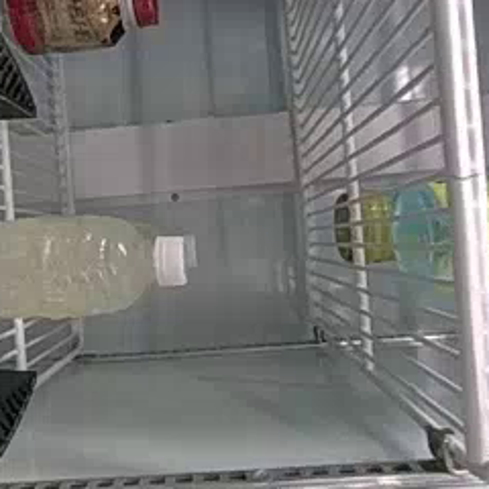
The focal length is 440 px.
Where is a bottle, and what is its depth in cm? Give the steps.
Location: (53, 267)
Edges: (52, 216), (59, 318)
Apparent size = √((59 - 52)² + (318 - 216)²) = 102 px
Real size ≈ 6.0 cm
Depth = focal length × real size / apparent size = 440 × 6.0 / 102 = 25.9 cm
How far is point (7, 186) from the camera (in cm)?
36.1
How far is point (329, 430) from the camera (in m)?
0.284
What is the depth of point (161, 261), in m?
0.259
